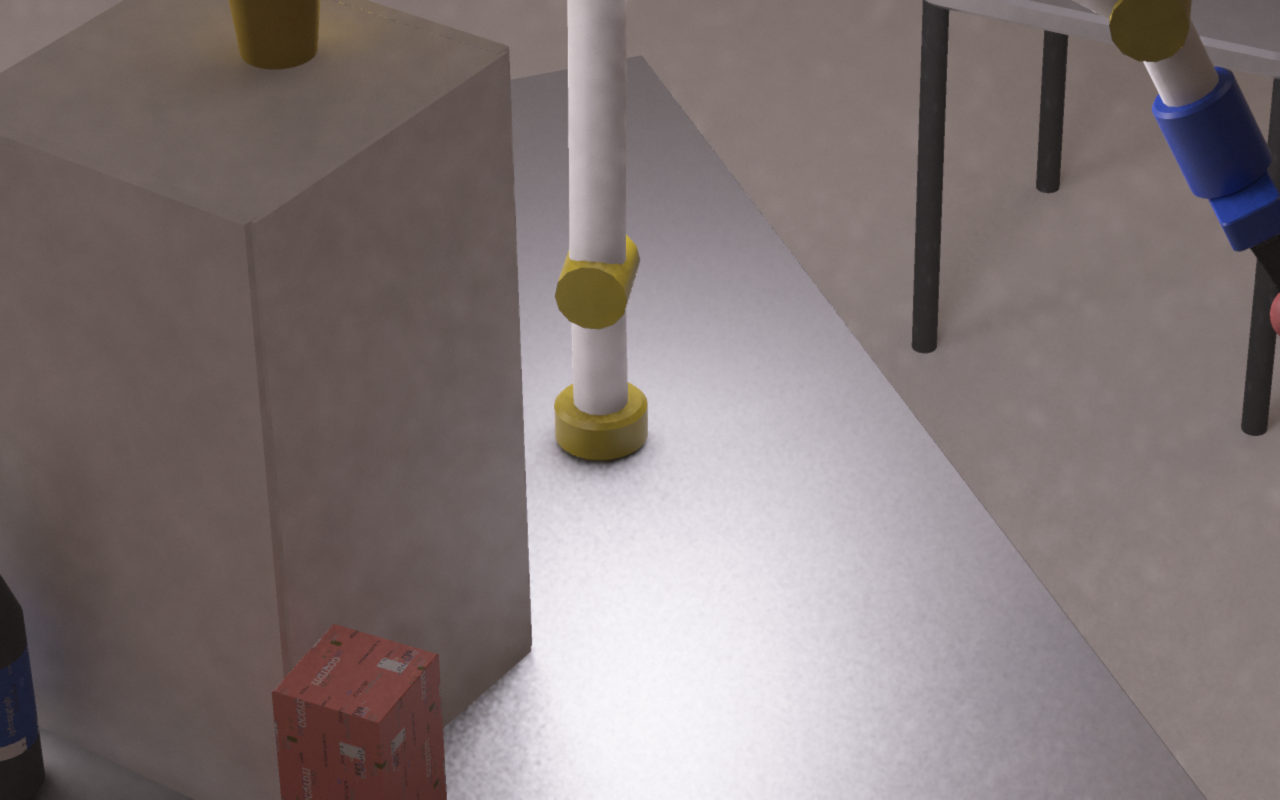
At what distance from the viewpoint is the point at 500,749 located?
251.6cm

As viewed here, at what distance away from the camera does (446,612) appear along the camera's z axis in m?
2.490

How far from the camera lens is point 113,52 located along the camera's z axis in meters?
2.343

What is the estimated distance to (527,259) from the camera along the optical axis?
3.046 m

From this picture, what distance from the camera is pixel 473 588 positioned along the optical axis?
251.1 cm

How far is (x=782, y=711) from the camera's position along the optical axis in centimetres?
254.6

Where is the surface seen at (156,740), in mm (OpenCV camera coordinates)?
(-326, 230, 2469)

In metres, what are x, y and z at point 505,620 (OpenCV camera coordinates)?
(-0.094, 0.154, 2.561)

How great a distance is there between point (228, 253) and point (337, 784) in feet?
1.123

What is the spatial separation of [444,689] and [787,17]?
2300mm

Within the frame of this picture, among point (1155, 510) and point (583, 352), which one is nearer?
point (583, 352)

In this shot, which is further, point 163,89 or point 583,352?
point 583,352

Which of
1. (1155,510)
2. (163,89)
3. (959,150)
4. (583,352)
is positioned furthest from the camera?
(959,150)

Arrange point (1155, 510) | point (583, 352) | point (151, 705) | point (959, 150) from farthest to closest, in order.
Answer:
point (959, 150) > point (1155, 510) > point (583, 352) > point (151, 705)

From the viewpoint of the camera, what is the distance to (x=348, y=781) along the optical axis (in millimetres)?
2264

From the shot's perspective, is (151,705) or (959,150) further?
(959,150)

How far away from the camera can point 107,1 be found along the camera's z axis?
15.600 ft

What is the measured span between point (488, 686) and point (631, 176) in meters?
0.713

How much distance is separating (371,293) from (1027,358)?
1.832 m

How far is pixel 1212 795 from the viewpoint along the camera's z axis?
340.8cm

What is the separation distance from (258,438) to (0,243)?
21.6 cm

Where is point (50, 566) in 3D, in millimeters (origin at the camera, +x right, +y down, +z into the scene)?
(-394, 111, 2444)

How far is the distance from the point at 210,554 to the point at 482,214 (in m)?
0.281
